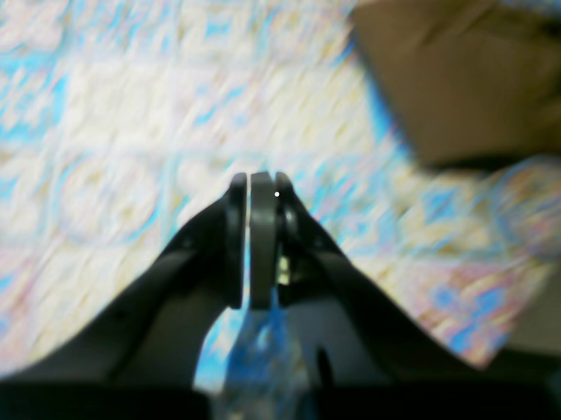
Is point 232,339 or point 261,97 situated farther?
point 261,97

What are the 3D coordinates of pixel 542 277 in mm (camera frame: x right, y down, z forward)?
(196, 51, 249)

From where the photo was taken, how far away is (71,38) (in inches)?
11.09

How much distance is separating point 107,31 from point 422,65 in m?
0.288

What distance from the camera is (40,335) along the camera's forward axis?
0.680 feet

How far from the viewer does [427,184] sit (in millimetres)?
262

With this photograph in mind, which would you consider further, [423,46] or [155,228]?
[423,46]

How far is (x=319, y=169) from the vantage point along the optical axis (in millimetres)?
260

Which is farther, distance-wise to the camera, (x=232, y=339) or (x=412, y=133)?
(x=412, y=133)

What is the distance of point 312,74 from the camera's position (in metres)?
0.287

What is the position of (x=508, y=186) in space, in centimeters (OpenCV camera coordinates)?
(18.2, -1.9, 26.5)

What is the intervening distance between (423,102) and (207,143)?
0.598ft

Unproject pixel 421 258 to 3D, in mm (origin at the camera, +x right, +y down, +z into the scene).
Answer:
(105, 37, 245)

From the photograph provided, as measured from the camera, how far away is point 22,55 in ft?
0.887

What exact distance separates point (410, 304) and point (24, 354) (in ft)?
0.893

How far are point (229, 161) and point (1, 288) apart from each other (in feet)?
0.628

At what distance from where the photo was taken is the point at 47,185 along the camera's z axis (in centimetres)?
23.7

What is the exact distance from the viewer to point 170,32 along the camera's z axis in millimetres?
293

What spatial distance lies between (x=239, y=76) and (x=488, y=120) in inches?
8.34

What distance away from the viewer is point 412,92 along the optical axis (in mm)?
274

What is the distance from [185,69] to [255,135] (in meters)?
0.093
